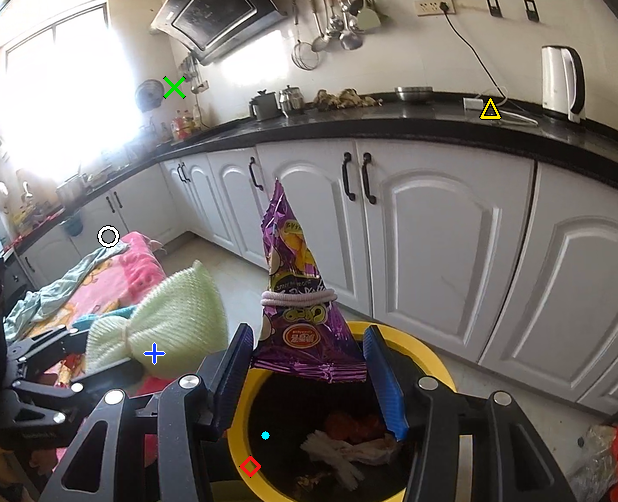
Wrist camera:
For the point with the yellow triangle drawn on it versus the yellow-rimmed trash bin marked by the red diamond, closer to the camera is the yellow-rimmed trash bin marked by the red diamond.
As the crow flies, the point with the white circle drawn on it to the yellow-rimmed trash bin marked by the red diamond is 1833 millimeters.
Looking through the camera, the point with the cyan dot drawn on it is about 296 millimeters away.
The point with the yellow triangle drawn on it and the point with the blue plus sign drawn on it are 855 millimeters apart.
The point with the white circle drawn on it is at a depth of 1439 millimeters.
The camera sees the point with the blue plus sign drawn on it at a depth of 132 millimeters.
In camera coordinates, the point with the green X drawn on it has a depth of 1891 millimeters.
